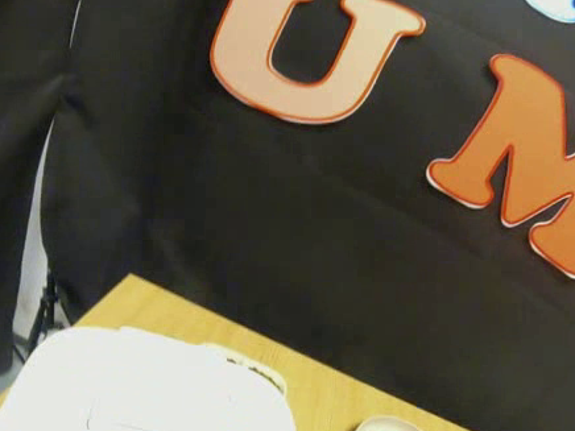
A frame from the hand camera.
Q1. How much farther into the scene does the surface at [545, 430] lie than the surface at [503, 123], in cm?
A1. About 12.9 cm.

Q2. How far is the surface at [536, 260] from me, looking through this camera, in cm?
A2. About 66.5 cm.

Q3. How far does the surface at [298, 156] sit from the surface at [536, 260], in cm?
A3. About 46.5 cm.

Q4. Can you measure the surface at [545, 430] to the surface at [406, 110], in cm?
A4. About 84.1 cm.

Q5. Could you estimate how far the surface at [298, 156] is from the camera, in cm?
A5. About 72.9 cm.

